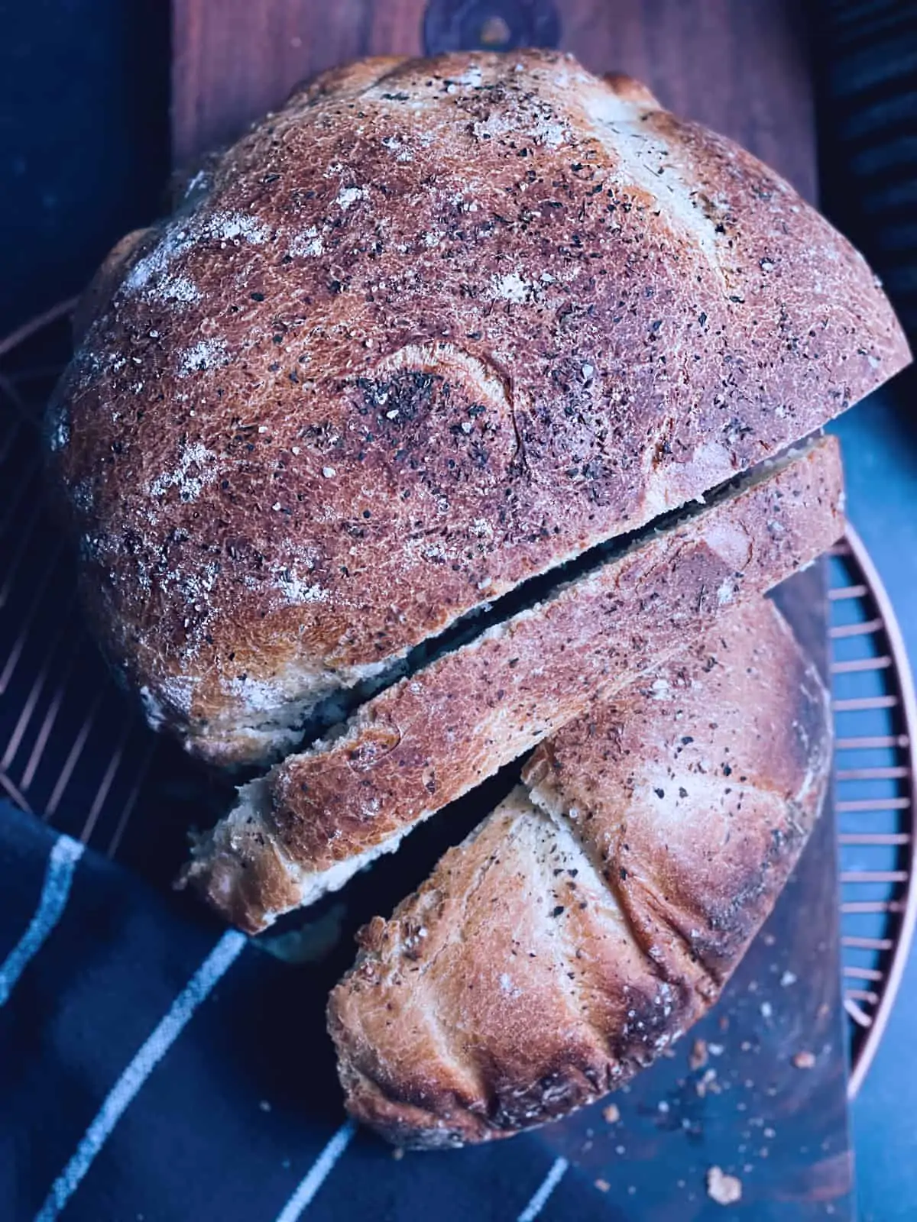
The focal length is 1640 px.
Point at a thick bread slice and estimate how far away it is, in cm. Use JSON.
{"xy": [507, 693], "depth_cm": 46.5}
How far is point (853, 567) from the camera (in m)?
0.641
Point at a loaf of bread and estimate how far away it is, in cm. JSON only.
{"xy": [427, 376], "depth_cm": 45.3}
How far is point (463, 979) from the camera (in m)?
0.483
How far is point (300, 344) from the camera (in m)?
0.456
